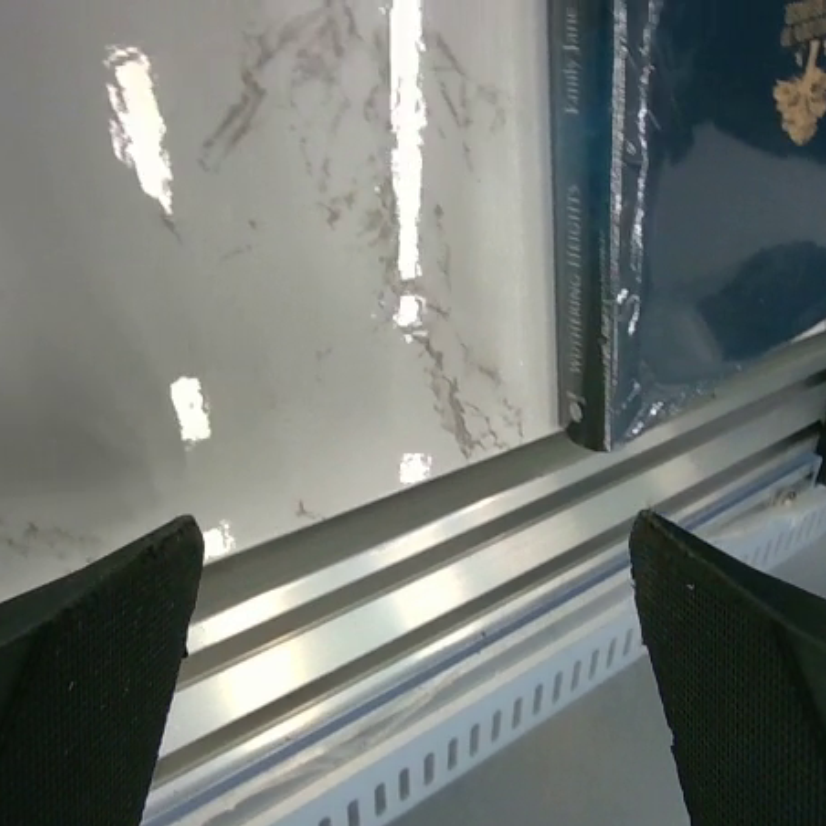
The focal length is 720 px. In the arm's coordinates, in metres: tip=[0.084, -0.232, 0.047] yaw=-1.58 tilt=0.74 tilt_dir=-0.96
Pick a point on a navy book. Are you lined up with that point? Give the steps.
Navy book: at (726, 128)
Going straight down, the gripper lands at: (311, 455)
Error right in the picture: about 0.114 m
Error up in the picture: about 0.072 m
Picture right, in the arm's axes = (cos(yaw), sin(yaw)) = (cos(-1.58), sin(-1.58)) = (-0.009, -1.000)
Picture up, in the arm's axes = (-sin(yaw), cos(yaw)) = (1.000, -0.009)
Move = error right * picture right + error up * picture up = 0.114 * (-0.009, -1.000) + 0.072 * (1.000, -0.009) = (0.071, -0.115) m
Target = tip + move = (0.084, -0.232) + (0.071, -0.115) = (0.155, -0.347) m
Length of the move = sqrt(0.071^2 + (-0.115)^2) = 0.135 m
Lined up (within 0.02 m)? 0.135 >= 0.02, so no
